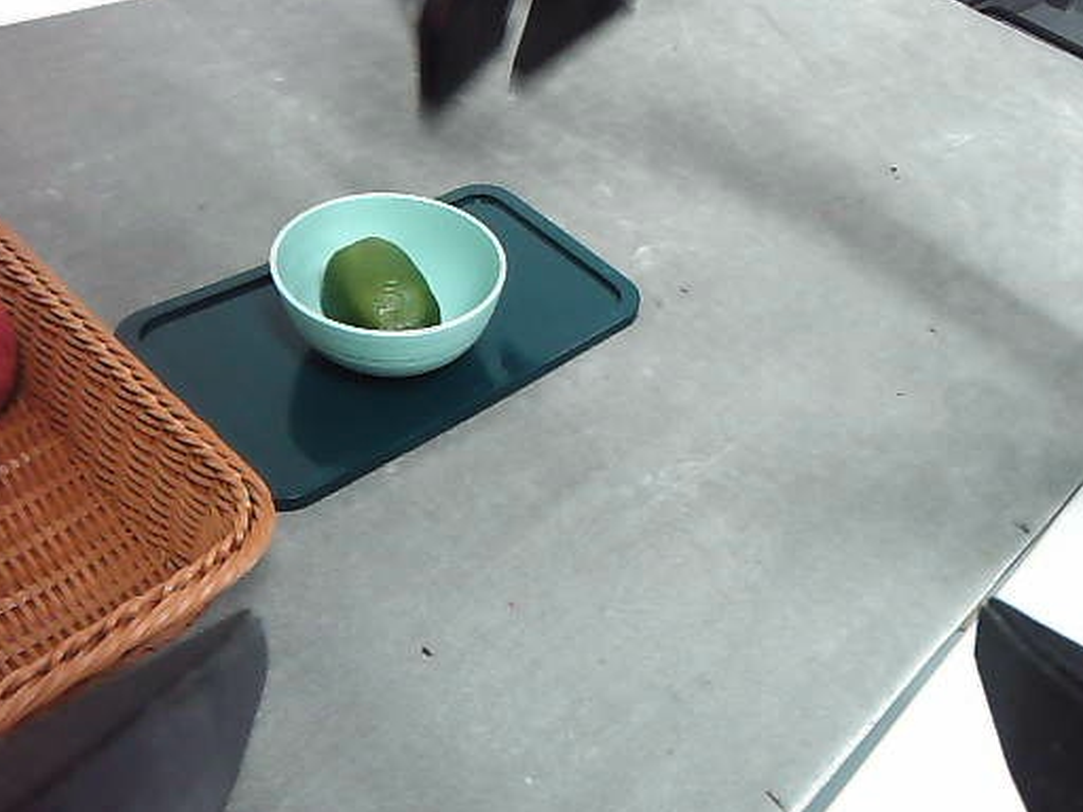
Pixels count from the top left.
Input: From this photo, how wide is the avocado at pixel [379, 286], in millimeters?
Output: 57 mm, roughly.
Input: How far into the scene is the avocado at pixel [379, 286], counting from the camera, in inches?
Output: It's about 20.2 in away.
